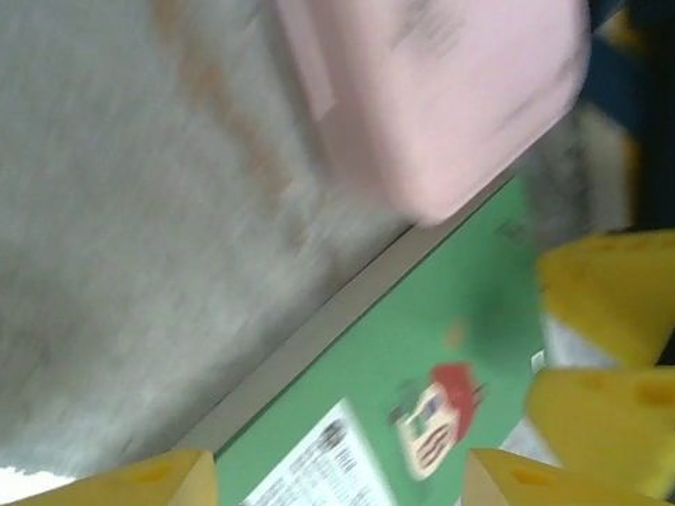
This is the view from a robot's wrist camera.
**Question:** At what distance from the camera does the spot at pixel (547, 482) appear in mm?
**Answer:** 75

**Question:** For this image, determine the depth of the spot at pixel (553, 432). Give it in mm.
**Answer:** 136

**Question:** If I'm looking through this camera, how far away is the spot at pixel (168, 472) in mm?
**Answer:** 78

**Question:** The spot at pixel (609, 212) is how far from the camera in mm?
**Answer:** 253

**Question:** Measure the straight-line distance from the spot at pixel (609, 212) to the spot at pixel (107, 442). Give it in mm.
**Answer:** 230

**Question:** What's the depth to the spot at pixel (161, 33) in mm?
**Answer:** 104

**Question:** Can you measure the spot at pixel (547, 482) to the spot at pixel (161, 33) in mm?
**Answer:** 100

